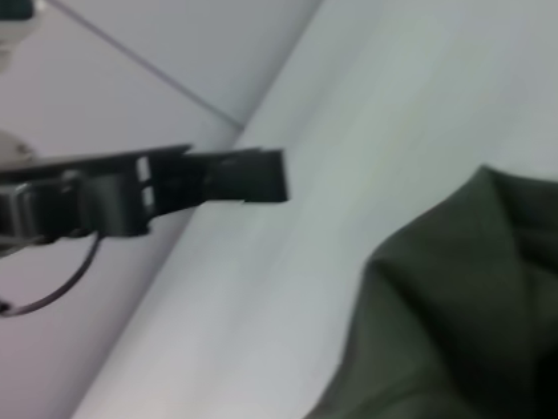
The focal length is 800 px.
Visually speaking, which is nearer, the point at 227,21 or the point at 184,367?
the point at 184,367

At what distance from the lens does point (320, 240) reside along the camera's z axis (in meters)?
0.571

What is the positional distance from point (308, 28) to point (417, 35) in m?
0.270

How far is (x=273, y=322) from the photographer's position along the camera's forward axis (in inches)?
22.28

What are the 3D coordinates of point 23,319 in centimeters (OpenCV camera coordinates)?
(-25.3, 10.9, 83.5)

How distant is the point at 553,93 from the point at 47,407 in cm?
63.1

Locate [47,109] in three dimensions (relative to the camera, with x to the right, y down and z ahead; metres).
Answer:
(-0.227, -0.099, 0.812)

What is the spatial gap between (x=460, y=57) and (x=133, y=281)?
0.467 meters

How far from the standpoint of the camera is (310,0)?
2.960 ft

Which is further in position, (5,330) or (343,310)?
(5,330)

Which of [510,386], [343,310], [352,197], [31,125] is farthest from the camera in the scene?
[31,125]

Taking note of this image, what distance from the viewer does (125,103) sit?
2.762ft

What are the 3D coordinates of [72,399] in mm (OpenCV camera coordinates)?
(-211, 195, 861)

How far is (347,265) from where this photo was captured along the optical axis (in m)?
0.519

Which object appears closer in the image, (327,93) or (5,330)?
(327,93)

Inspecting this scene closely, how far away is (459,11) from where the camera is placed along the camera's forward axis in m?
0.579

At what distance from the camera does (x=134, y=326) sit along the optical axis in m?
0.830

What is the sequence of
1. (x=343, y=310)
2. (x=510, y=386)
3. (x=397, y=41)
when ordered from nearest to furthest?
1. (x=510, y=386)
2. (x=343, y=310)
3. (x=397, y=41)

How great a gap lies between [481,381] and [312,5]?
68.7 cm

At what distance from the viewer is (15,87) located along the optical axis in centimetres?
79.7

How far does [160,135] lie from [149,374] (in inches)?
10.41

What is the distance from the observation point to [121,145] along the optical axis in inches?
33.31

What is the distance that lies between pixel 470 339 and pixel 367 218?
24.3 cm
